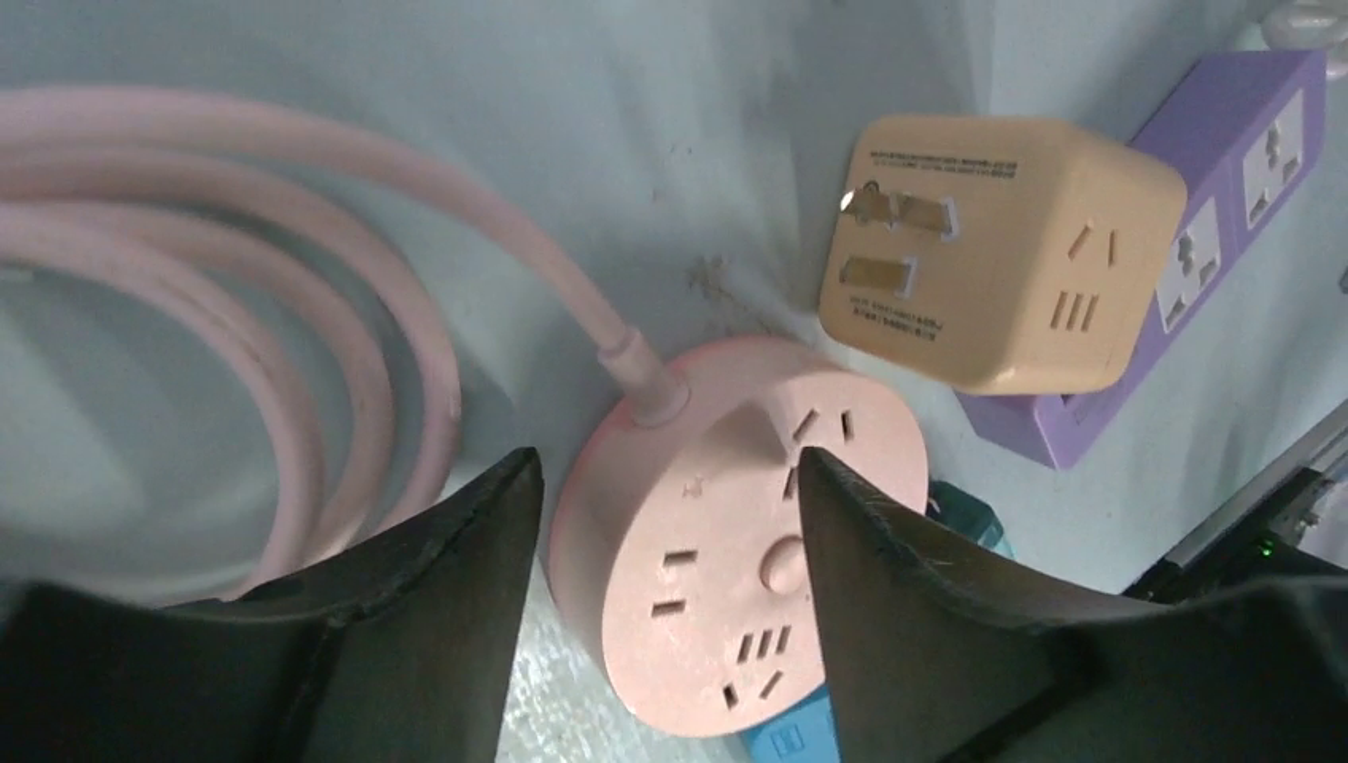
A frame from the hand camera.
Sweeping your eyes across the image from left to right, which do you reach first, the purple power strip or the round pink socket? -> the round pink socket
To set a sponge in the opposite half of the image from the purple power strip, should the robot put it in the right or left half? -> left
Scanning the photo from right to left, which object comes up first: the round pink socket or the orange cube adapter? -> the orange cube adapter
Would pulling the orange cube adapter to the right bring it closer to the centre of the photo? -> no
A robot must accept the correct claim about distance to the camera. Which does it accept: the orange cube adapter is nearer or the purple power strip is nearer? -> the orange cube adapter is nearer
